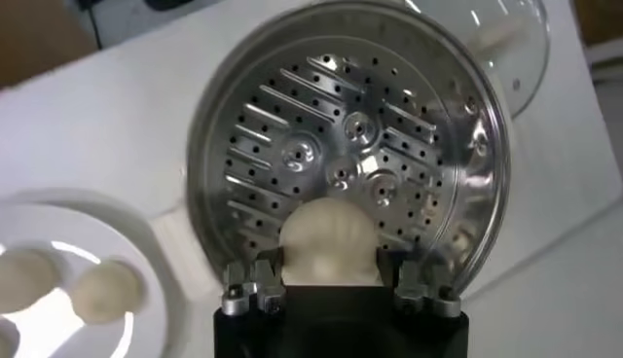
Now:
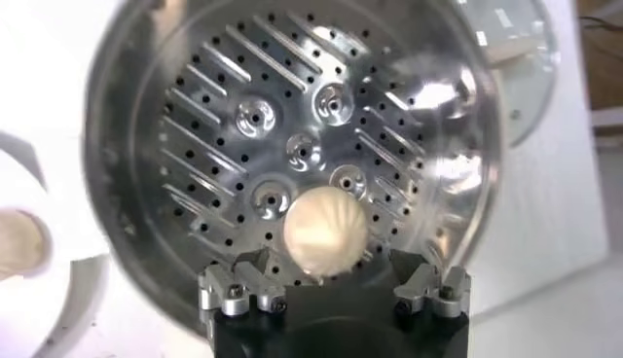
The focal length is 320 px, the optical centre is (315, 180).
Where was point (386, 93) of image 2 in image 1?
[402, 108]
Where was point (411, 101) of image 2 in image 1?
[423, 110]
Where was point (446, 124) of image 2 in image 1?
[457, 122]
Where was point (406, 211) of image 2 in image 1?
[434, 203]
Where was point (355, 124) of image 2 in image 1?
[380, 140]
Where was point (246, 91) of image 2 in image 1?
[287, 136]
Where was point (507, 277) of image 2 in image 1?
[532, 234]
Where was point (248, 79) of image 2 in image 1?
[286, 124]
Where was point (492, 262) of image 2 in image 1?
[516, 223]
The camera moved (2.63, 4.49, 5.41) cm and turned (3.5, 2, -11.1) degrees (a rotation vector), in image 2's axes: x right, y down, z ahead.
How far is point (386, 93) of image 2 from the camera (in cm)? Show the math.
Match in image 1: (402, 108)
Lens distortion: small
Without the rotation = (402, 108) rotated by (-3.5, -2, 11.1) degrees = (399, 145)
Shift in y = 145 - 93 = 52 px
Pixels from centre = 145 - 180 = -35 px
Depth = (focal length · move down - pixels from centre · move ahead) / shift = (320 · 4.49 - (-35) · 5.41) / 52 = (1436.8 - (-189.35)) / 52 = 1626.15 / 52 = 31.3 cm
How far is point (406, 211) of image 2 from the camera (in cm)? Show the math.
Match in image 1: (434, 203)
Lens distortion: small
Without the rotation = (434, 203) rotated by (-3.5, -2, 11.1) degrees = (414, 244)
Shift in y = 244 - 211 = 33 px
Pixels from centre = 244 - 180 = 64 px
Depth = (focal length · move down - pixels from centre · move ahead) / shift = (320 · 4.49 - 64 · 5.41) / 33 = (1436.8 - 346.24) / 33 = 1090.56 / 33 = 33.0 cm
